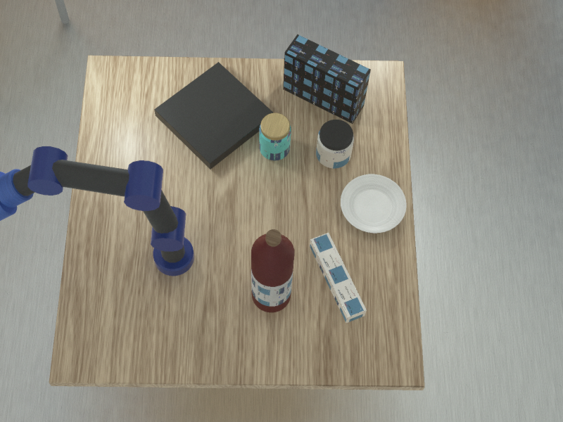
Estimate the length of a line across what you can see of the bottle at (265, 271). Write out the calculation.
Physical span ≈ 8.4 cm
Opposite edges: (251, 271), (292, 271)
Span in pixels = 292 − 251 = 41 px
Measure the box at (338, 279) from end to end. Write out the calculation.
Physical span ≈ 20.8 cm
Opposite edges: (318, 236), (357, 318)
Span in pixels = √((357 − 318)² + (318 − 236)²) = 91 px
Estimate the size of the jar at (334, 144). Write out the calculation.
Physical span ≈ 11.7 cm
Opposite edges: (332, 168), (337, 119)
Span in pixels = √((337 − 332)² + (168 − 119)²) = 49 px
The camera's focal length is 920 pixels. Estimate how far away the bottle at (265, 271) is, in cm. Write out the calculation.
Depth = focal length × physical span ÷ span in pixels = 920 × 8.4 ÷ 41 = 188.5 cm
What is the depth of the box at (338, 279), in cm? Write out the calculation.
Depth = focal length × physical span ÷ span in pixels = 920 × 20.8 ÷ 91 = 210.3 cm
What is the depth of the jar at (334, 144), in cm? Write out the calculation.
Depth = focal length × physical span ÷ span in pixels = 920 × 11.7 ÷ 49 = 219.7 cm
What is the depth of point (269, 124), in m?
2.14
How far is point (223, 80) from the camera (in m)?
2.29
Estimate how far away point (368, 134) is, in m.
2.26
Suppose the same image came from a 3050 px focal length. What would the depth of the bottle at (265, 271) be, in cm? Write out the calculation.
Depth = focal length × physical span ÷ span in pixels = 3050 × 8.4 ÷ 41 = 624.9 cm
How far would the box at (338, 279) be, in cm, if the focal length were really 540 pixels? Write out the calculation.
Depth = focal length × physical span ÷ span in pixels = 540 × 20.8 ÷ 91 = 123.4 cm
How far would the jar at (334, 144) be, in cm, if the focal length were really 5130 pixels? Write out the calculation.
Depth = focal length × physical span ÷ span in pixels = 5130 × 11.7 ÷ 49 = 1224.9 cm
